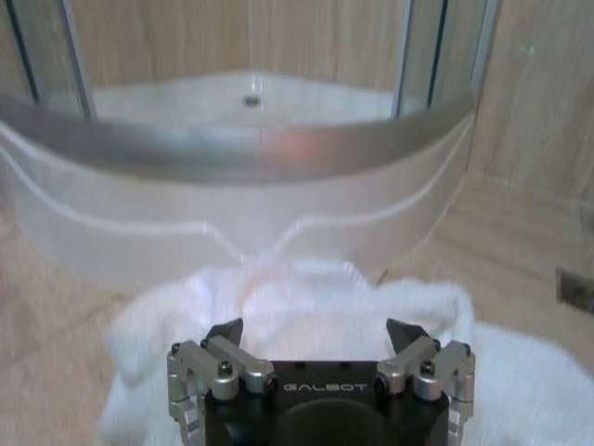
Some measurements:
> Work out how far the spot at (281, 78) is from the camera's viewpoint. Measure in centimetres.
106.5 centimetres.
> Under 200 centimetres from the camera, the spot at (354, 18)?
Yes.
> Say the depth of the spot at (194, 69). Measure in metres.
1.083 metres.
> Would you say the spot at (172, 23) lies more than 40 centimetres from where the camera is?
Yes.
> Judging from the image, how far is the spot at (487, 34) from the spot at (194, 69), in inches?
36.1 inches.
